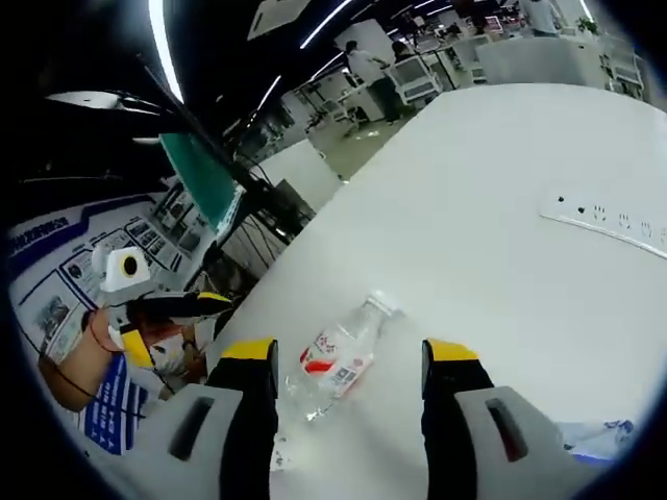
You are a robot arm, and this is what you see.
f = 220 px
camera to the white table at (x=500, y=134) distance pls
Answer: It's roughly 0.31 metres from the lens.
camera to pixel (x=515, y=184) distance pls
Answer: It's roughly 0.23 metres from the lens.
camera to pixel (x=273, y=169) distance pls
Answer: It's roughly 1.82 metres from the lens.
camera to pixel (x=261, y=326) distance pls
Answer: It's roughly 0.37 metres from the lens.
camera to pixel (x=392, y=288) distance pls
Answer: It's roughly 0.26 metres from the lens.
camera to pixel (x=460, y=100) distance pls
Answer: It's roughly 0.52 metres from the lens.
